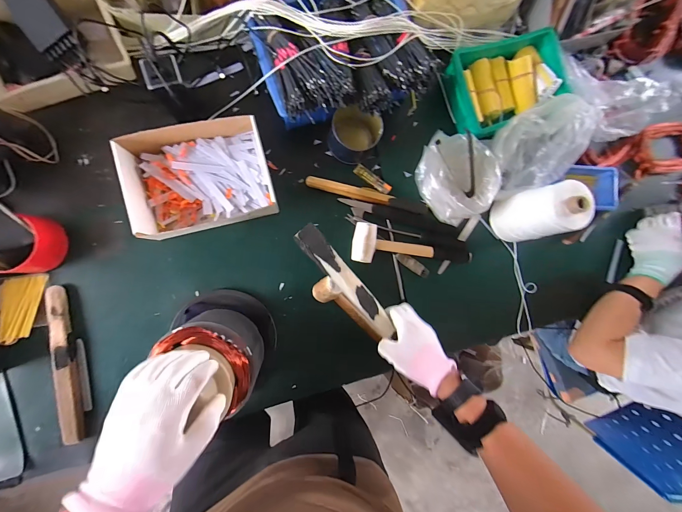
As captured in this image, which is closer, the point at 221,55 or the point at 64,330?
the point at 64,330

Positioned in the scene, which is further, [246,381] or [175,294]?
[175,294]

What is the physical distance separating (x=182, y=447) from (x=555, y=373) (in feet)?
3.94

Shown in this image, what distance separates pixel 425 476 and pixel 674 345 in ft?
4.32

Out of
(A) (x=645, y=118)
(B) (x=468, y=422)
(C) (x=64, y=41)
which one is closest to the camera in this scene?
(B) (x=468, y=422)

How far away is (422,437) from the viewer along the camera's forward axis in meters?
1.45

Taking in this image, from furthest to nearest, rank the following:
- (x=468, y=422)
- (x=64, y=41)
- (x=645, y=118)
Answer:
(x=645, y=118) > (x=64, y=41) > (x=468, y=422)

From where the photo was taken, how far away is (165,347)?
1.355ft

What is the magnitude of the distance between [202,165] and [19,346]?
0.51 meters

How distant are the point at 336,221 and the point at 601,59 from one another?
0.79 metres

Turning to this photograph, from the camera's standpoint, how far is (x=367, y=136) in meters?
0.62

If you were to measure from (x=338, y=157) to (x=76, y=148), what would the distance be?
52.7 cm

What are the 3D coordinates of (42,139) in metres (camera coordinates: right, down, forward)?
(-0.560, -0.218, 0.544)

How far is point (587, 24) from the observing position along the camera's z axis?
659mm

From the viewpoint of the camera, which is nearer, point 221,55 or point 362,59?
point 362,59

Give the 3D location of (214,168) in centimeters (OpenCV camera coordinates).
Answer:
(-24.1, -16.7, 55.4)

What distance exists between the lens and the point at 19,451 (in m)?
0.52

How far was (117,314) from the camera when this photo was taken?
557 millimetres

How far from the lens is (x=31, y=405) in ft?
1.77

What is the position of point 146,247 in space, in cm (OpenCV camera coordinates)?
(-38.1, -1.7, 56.7)

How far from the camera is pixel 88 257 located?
1.818 feet

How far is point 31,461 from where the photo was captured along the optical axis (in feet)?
1.74

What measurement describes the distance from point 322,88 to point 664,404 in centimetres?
108.3
